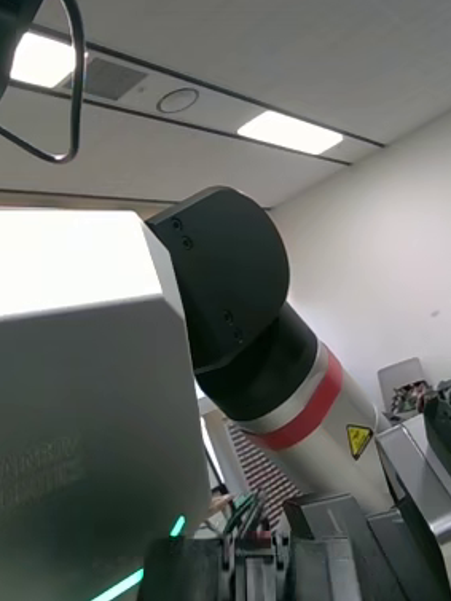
<question>Find the distance between the surface at (11,471) and the camera.
1) 0.32 m
2) 0.21 m</question>
<answer>2</answer>
<question>Find the distance between the surface at (372,212) and the camera.
1) 5.07 m
2) 9.24 m</question>
<answer>1</answer>
<question>Find the distance between the surface at (351,188) and the camera.
1) 3.58 m
2) 5.19 m
3) 7.53 m
4) 10.92 m</question>
<answer>2</answer>
<question>Find the distance between the surface at (373,249) and the camera.
1) 8.55 m
2) 14.46 m
3) 5.06 m</question>
<answer>3</answer>
